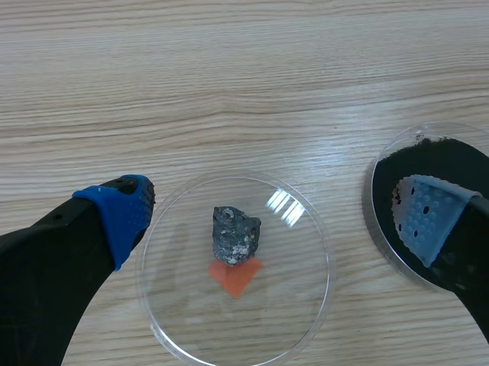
I want to know how far the rock is from the camera. 136mm
Planning a pinch grasp on the rock: how wide is it? 22mm
